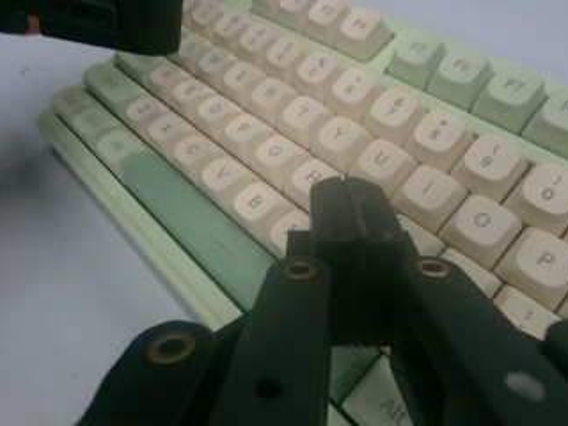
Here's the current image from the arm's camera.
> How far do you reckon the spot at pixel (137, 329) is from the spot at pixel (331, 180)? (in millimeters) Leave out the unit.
96
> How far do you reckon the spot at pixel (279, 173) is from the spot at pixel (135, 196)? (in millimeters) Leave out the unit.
61
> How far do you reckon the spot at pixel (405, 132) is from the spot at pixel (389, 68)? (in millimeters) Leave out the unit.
34
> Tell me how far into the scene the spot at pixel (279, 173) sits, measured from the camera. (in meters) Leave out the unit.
0.136
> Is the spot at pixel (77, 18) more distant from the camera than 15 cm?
No
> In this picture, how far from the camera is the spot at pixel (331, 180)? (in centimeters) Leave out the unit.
10.7
